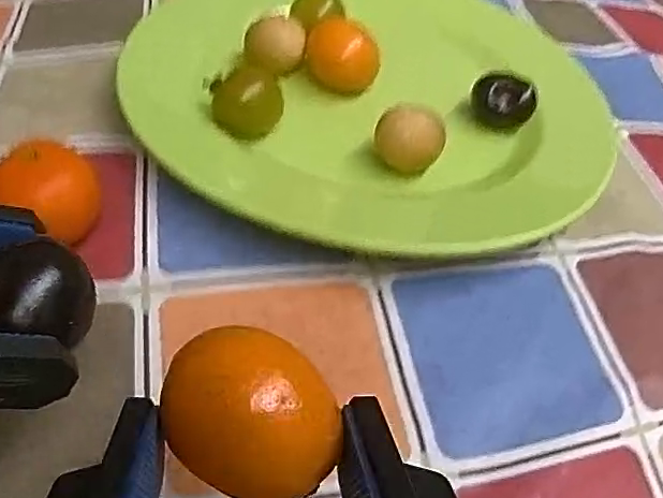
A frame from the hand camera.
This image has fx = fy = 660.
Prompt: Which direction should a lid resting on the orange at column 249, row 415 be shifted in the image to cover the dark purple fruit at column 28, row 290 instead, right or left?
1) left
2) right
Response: 1)

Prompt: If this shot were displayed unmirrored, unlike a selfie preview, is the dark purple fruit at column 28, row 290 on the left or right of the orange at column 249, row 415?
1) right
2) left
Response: 2)

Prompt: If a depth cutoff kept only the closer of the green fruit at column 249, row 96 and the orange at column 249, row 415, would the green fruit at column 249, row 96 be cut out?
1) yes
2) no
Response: 1)

